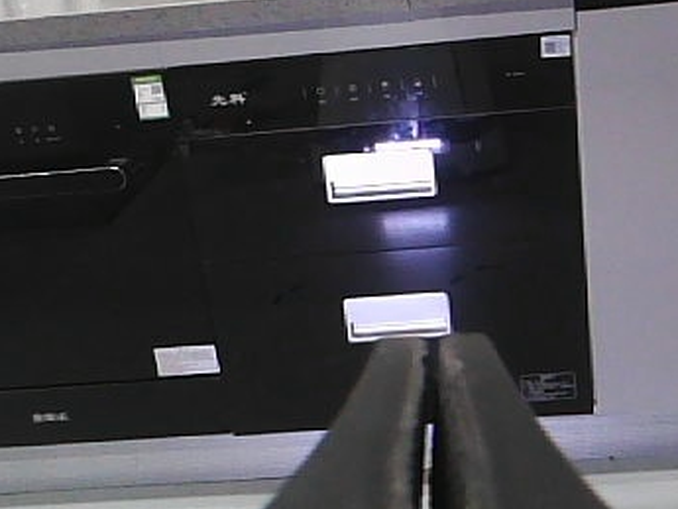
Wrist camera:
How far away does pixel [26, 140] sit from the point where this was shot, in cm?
Roughly 149.0 cm from the viewpoint.
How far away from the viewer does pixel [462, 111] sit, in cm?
137.6 cm or so.
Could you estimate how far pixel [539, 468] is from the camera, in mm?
About 87 mm.
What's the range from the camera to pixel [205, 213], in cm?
I'd estimate 150.3 cm.
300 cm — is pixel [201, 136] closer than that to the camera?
Yes.
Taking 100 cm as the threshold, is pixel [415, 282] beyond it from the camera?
Yes.
